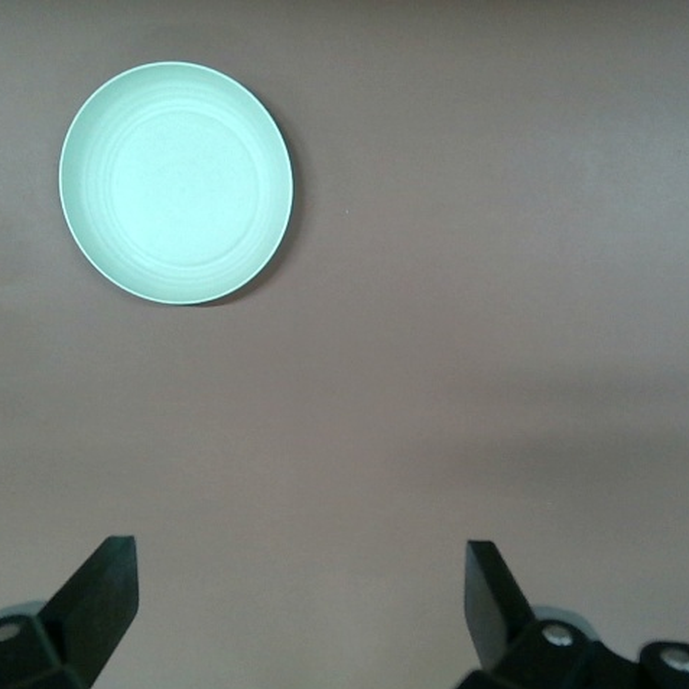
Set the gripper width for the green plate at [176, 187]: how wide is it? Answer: 0.226 m
